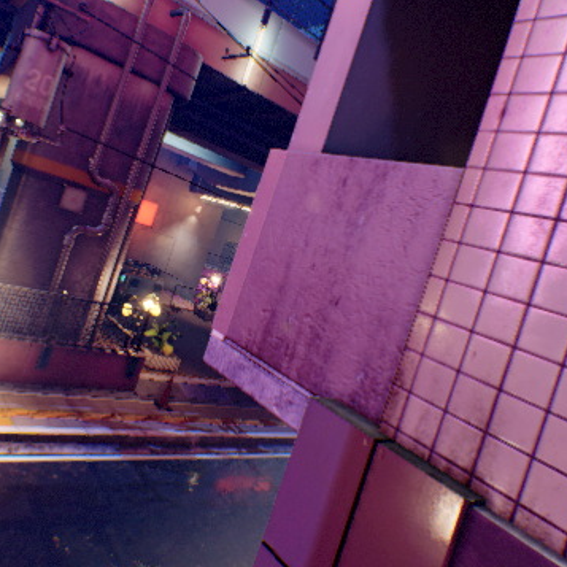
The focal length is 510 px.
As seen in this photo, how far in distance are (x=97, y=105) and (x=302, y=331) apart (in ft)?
38.4

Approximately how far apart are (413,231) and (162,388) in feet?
42.9

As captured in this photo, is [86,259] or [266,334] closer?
[266,334]

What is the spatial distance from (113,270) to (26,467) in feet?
20.9

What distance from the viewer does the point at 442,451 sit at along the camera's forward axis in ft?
5.91

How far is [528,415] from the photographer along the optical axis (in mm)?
1642

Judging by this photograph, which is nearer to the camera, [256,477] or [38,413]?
[38,413]

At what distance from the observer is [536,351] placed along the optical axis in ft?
5.42

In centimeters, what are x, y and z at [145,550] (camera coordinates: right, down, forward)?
(-219, 406, 820)

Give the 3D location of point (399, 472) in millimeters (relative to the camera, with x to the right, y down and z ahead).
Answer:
(357, 590, 1767)

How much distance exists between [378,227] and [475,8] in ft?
5.92

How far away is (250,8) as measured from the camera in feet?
48.5

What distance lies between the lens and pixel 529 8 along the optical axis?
5.99ft

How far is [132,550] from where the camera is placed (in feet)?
26.5

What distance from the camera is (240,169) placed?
88.4ft

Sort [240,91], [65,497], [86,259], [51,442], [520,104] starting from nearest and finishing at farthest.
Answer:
[520,104], [65,497], [51,442], [86,259], [240,91]

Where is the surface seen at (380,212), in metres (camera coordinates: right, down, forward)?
(0.40, -0.31, 2.18)

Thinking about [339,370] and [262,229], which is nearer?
[339,370]

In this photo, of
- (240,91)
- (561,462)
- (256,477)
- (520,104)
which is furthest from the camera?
(240,91)

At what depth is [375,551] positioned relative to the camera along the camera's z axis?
178 cm

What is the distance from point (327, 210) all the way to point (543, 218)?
3.07 ft

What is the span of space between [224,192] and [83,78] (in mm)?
19321

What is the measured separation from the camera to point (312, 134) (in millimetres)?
2583
